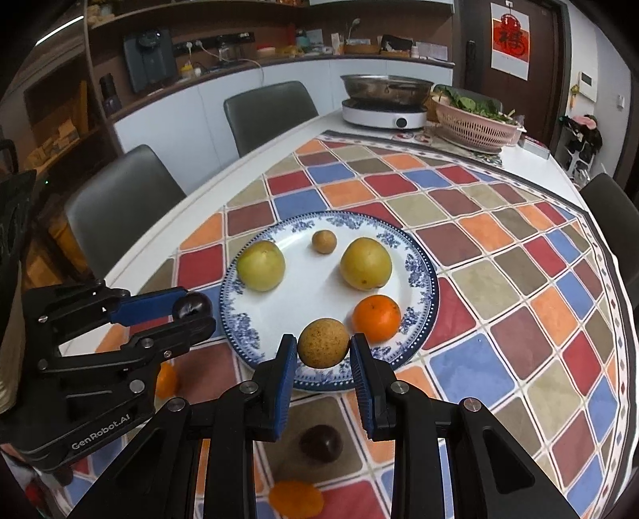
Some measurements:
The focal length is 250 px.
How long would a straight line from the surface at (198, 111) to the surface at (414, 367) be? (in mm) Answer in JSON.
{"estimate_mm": 1103}

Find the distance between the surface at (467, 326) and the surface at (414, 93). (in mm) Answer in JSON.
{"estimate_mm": 562}

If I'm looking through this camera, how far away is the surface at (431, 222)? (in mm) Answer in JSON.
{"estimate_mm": 303}

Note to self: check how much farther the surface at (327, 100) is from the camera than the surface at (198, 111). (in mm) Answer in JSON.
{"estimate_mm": 676}

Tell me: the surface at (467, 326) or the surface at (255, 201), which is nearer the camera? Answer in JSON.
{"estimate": "surface at (467, 326)"}

